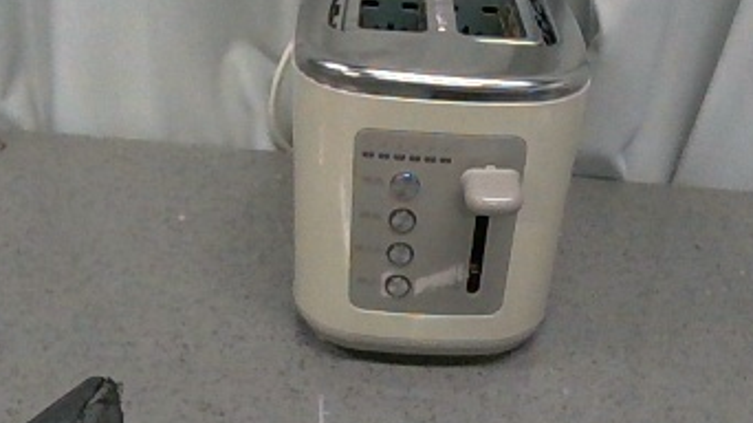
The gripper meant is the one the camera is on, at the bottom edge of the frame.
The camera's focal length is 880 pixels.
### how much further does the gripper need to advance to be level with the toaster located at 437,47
About 34.5 cm along the axis.

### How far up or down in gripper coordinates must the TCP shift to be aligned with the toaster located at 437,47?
It's 6.3 cm down in the gripper's frame.

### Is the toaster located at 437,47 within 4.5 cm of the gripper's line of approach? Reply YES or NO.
NO

